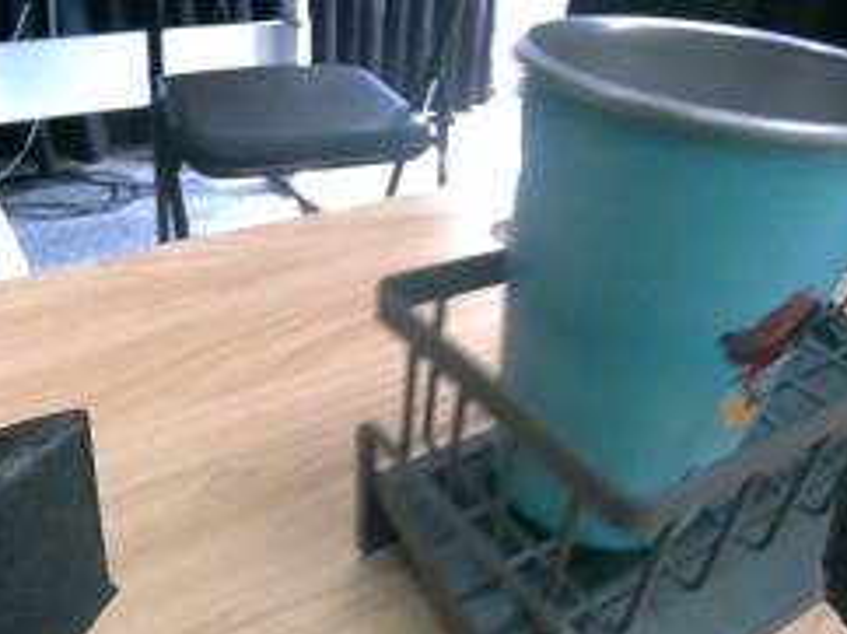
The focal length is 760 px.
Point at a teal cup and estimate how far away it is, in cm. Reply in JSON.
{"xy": [722, 141], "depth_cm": 12.5}
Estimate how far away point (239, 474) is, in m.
0.281
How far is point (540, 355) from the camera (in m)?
0.177
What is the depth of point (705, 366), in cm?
15.8
